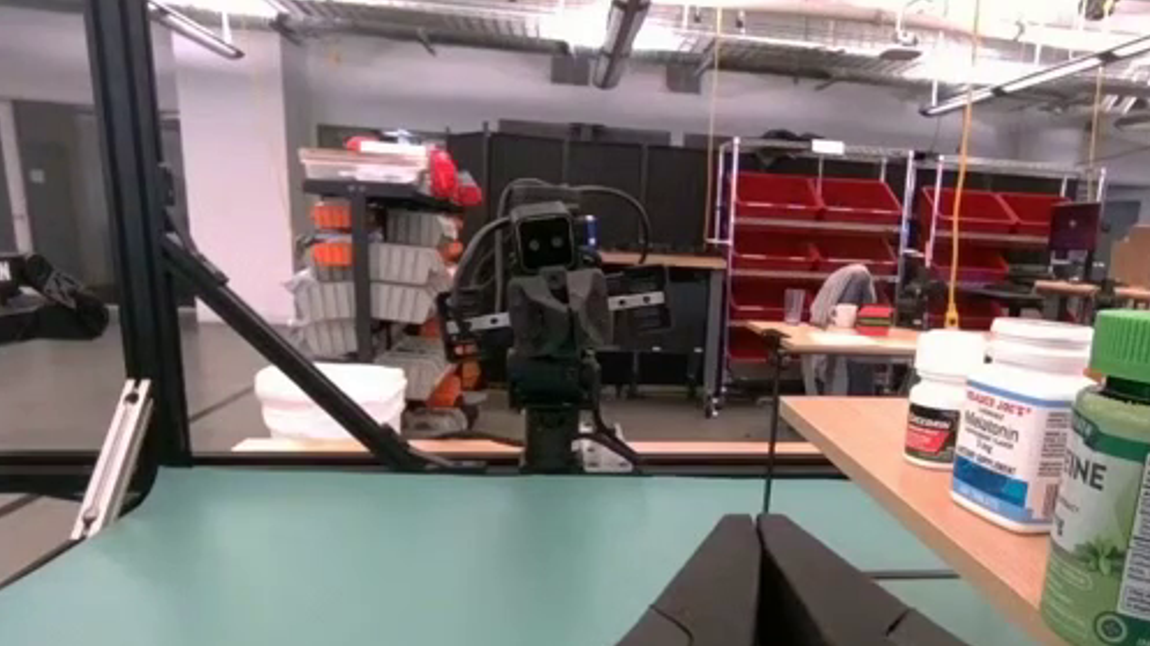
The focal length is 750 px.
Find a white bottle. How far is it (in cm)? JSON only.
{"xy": [1023, 390], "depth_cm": 29.6}
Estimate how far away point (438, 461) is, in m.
0.75
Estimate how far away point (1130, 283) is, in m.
3.23
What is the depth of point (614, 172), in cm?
409.5
